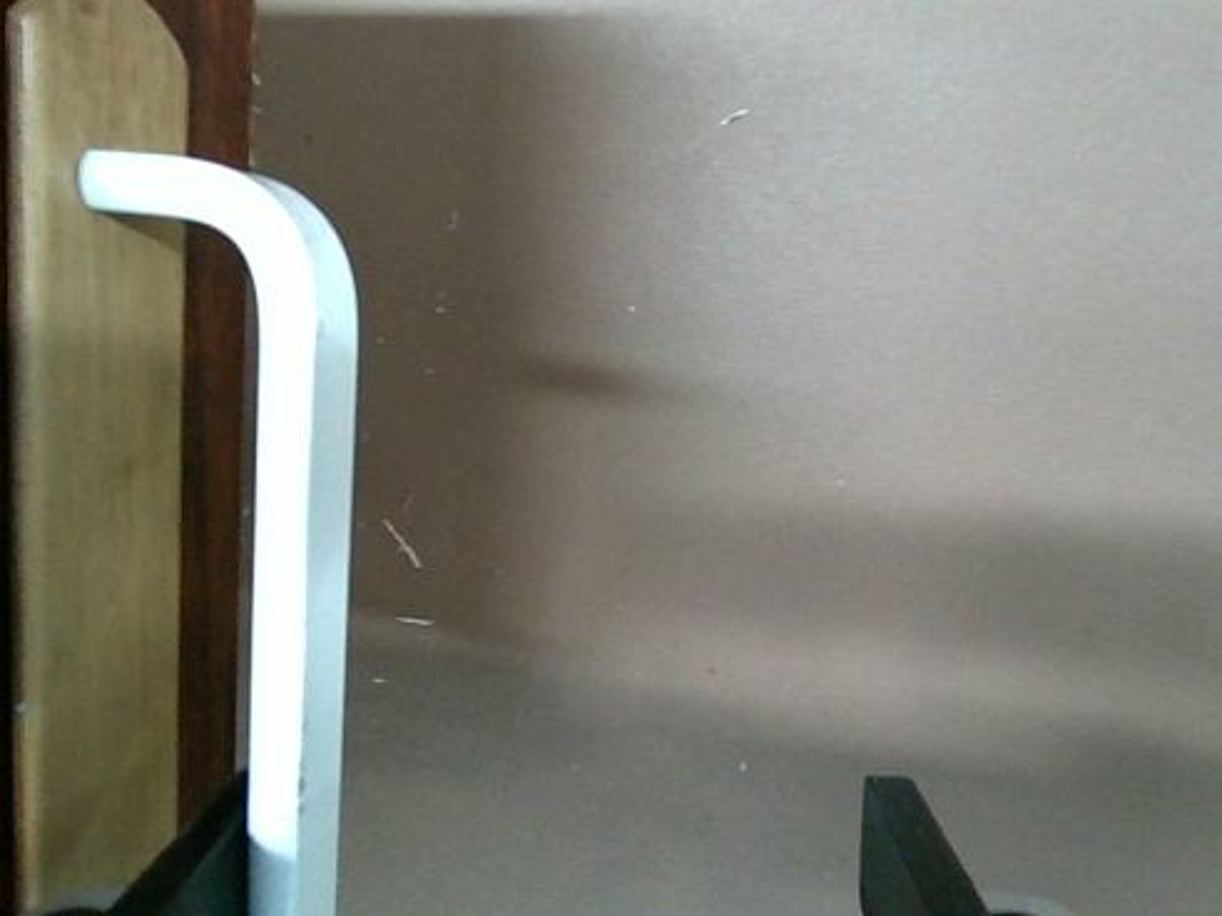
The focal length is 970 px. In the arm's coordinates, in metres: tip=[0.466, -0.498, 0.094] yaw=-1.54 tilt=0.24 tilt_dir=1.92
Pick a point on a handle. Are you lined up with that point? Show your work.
Handle: pixel (294, 255)
Going straight down, the gripper lands at: (690, 598)
Offset right in the image ≈ -0.018 m
Offset up in the image ≈ 0.091 m
Image right, in the arm's axes = (cos(yaw), sin(yaw)) = (cos(-1.54), sin(-1.54)) = (0.031, -1.000)
Image up, in the arm's axes = (-sin(yaw), cos(yaw)) = (1.000, 0.031)
Move = offset right × image right + offset up × image up = -0.018 × (0.031, -1.000) + 0.091 × (1.000, 0.031) = (0.090, 0.021) m
New position = tip + move = (0.466, -0.498) + (0.090, 0.021) = (0.556, -0.477) m
Distance to move = √(0.090² + 0.021²) = 0.092 m
Lined up (within 0.02 m)? 0.092 ≥ 0.02, so no
